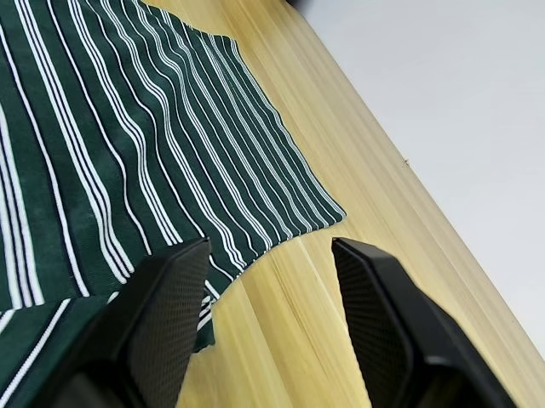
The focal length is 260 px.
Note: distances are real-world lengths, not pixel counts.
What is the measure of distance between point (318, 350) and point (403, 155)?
72.8cm

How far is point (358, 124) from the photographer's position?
2.028 ft

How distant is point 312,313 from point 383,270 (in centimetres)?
14.9

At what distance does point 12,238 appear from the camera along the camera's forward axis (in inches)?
4.51

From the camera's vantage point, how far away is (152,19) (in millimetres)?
287

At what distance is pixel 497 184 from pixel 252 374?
2.411ft

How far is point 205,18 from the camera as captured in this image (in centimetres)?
39.3

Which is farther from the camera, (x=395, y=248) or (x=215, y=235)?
(x=395, y=248)

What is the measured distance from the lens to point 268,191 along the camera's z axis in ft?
0.85

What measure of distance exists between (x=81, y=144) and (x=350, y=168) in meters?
0.38

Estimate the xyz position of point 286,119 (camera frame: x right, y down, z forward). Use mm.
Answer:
(21, -151, 385)

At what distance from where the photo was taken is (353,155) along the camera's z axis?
48.8 cm

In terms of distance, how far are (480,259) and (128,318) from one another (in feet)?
2.64

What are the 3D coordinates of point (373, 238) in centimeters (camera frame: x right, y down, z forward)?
(13.6, 2.4, 34.8)

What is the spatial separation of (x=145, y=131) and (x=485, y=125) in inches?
29.96

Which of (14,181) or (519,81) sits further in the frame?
(519,81)

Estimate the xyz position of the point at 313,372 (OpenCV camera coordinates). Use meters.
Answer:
(0.028, 0.105, 0.178)

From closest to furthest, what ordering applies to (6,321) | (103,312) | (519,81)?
1. (103,312)
2. (6,321)
3. (519,81)

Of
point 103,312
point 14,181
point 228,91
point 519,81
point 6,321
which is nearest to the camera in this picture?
point 103,312

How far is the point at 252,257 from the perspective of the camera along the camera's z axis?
0.20 m

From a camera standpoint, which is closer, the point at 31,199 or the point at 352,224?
the point at 31,199

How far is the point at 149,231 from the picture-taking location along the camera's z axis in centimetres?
15.5

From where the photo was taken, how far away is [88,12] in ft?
0.73
